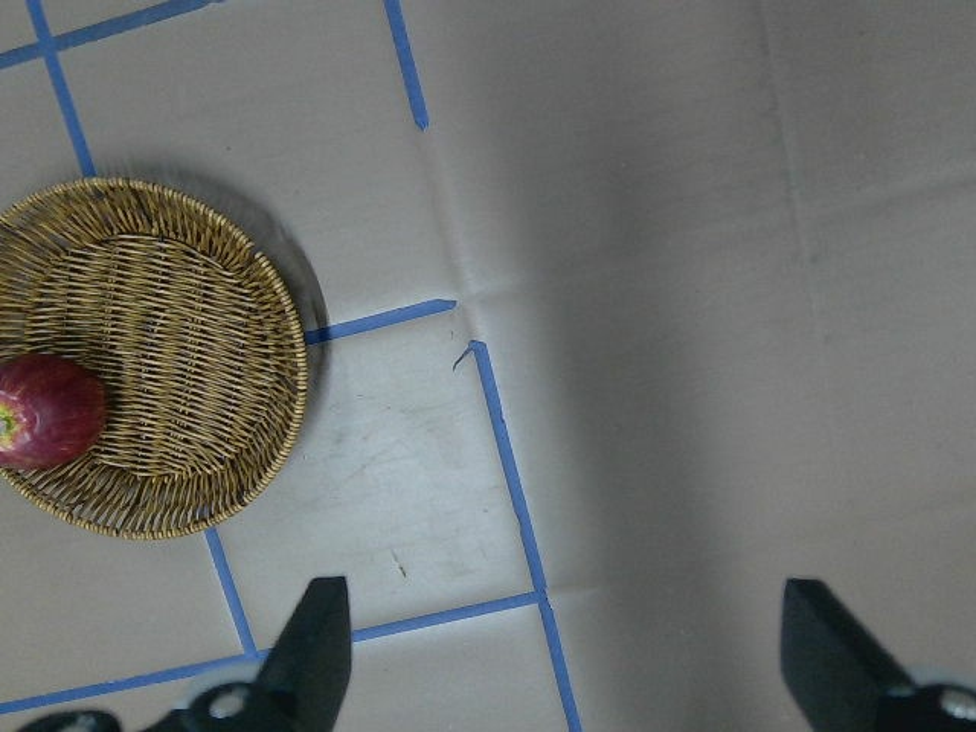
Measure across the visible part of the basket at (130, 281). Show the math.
Actual span ≈ 24.4 cm
Opposite edges: (154, 183), (154, 537)
Span in pixels = 537 − 183 = 354 px
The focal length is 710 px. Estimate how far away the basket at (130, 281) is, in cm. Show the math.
Depth = focal length × actual span ÷ span in pixels = 710 × 24.4 ÷ 354 = 48.9 cm
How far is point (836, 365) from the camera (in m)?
0.520
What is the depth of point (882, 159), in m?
0.484
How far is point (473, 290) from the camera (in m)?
0.501
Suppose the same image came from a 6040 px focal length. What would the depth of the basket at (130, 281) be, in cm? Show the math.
Depth = focal length × actual span ÷ span in pixels = 6040 × 24.4 ÷ 354 = 416.3 cm
